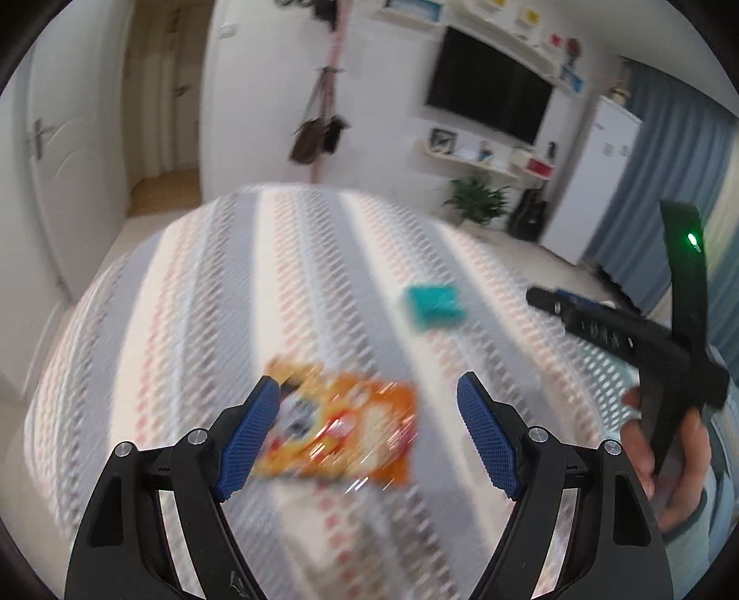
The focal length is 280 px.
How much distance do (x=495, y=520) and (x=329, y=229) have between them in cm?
35.2

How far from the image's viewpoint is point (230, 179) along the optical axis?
4.965ft

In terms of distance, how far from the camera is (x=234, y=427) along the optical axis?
0.07 m

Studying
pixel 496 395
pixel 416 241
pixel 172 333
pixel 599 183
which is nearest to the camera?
pixel 172 333

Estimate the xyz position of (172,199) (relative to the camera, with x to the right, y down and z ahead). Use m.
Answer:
(-1.649, -0.883, 1.814)

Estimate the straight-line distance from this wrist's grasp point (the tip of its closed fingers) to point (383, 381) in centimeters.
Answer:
9.2

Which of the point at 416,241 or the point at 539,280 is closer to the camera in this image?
the point at 416,241

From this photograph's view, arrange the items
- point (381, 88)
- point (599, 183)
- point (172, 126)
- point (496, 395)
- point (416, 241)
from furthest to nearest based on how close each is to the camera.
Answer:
point (172, 126), point (599, 183), point (381, 88), point (416, 241), point (496, 395)

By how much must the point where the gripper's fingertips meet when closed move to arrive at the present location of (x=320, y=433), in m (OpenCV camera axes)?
(-0.032, 0.048, 0.038)

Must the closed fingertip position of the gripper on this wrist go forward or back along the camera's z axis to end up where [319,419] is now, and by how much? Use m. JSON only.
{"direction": "forward", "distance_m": 0.044}

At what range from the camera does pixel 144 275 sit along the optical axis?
23.2 centimetres

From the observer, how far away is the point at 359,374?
0.22m

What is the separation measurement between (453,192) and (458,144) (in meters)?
0.38

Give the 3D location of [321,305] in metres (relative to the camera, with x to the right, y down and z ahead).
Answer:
(-0.045, 0.000, 0.262)

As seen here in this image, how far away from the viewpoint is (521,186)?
6.985 feet

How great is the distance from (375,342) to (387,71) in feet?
5.82

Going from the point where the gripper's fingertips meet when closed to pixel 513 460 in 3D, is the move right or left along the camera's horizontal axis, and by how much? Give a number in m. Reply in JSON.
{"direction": "right", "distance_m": 0.040}

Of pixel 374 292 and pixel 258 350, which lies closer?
pixel 258 350

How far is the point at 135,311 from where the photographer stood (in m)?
0.20

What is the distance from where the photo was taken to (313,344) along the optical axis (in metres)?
0.23

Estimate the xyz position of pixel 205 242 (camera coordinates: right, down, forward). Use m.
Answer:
(-0.193, -0.074, 0.288)

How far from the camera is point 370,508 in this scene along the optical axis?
143 mm

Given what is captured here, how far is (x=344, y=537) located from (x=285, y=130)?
1801 mm

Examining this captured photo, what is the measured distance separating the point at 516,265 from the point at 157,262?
225.3 cm

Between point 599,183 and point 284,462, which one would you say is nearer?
point 284,462

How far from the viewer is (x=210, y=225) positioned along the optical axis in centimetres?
30.9

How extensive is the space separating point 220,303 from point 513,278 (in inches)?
14.32
